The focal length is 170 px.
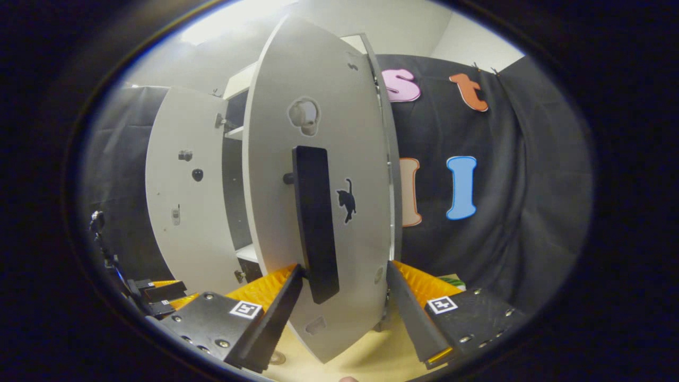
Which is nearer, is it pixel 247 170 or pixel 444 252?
pixel 247 170

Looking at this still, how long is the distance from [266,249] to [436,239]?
2.315 ft

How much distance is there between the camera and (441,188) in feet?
1.954

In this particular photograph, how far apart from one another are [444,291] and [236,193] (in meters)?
0.630

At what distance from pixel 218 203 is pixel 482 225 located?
3.288 ft

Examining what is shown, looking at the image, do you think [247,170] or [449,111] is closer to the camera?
[247,170]

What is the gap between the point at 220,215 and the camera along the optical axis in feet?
1.409

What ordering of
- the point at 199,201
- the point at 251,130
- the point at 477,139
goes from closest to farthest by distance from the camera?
the point at 251,130
the point at 199,201
the point at 477,139

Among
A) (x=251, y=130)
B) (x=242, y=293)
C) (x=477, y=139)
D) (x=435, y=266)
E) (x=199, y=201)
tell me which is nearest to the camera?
(x=242, y=293)

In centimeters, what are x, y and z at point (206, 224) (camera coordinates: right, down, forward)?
(-38.4, 9.6, 36.9)

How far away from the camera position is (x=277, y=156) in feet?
0.427

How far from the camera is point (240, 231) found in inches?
20.72

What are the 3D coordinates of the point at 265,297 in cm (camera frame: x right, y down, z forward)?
(-4.8, 7.5, 8.3)

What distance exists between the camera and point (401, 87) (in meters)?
0.595

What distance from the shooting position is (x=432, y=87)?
533 millimetres

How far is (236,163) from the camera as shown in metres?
0.526

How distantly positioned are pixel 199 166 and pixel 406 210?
2.493 feet

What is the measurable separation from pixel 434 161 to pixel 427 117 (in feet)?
0.717

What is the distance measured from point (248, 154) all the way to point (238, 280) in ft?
1.917

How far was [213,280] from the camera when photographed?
34.8 centimetres

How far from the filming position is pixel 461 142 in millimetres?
535

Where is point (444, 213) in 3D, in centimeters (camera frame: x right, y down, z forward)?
(43.0, 8.3, 59.7)

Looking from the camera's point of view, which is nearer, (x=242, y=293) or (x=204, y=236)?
(x=242, y=293)
